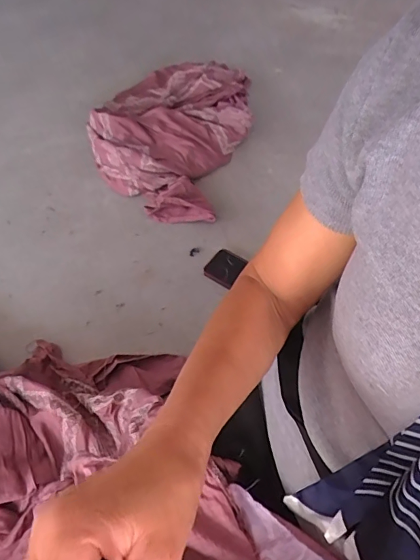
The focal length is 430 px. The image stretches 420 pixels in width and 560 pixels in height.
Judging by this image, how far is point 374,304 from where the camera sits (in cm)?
24.1

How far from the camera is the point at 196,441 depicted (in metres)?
0.24

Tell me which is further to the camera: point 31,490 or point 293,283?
point 31,490

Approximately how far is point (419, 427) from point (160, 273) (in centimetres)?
72.7

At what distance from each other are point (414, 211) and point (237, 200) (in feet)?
2.86

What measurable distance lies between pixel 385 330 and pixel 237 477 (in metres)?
0.22

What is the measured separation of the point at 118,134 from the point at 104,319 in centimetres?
48.0

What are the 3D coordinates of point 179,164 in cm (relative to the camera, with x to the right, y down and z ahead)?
(-7.4, -28.1, 104.4)

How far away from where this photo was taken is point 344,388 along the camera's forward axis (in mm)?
328

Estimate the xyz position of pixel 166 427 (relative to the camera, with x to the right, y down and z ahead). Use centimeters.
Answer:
(-2.5, 8.5, 24.6)

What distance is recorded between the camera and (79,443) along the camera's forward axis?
0.61 metres

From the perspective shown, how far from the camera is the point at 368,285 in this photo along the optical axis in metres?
0.24

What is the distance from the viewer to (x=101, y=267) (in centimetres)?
92.3

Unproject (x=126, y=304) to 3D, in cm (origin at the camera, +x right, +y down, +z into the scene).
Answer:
(-17.0, 5.1, 87.3)

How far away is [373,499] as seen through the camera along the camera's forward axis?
28.4 centimetres

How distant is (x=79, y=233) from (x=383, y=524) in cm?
88.8

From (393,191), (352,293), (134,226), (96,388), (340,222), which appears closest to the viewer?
(393,191)

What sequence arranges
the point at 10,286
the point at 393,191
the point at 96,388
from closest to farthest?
the point at 393,191
the point at 96,388
the point at 10,286

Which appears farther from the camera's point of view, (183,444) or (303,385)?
(303,385)

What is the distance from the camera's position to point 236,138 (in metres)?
1.11

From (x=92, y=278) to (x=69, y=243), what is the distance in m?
0.13

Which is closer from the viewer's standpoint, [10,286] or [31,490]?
[31,490]

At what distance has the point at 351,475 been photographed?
298mm
